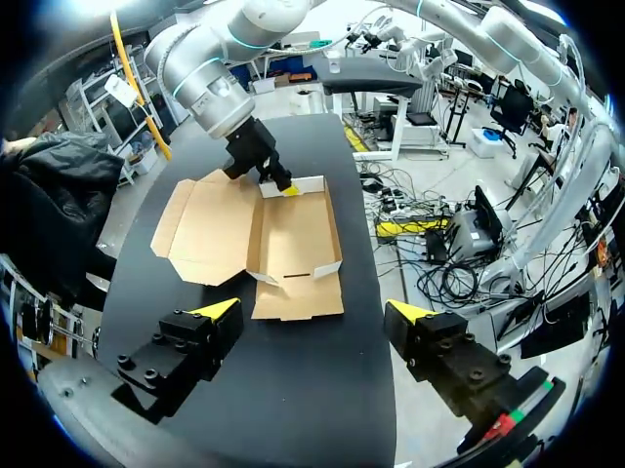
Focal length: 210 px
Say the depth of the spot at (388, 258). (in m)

Maybe 1.102 meters.

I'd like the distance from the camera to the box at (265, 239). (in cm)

Maybe 38.3 centimeters.

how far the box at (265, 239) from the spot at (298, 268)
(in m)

It comes to 0.090 meters.

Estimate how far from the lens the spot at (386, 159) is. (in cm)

Depth: 166.8 centimeters.

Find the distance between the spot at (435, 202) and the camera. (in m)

1.333 meters from the camera.

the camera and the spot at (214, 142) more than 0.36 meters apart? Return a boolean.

True

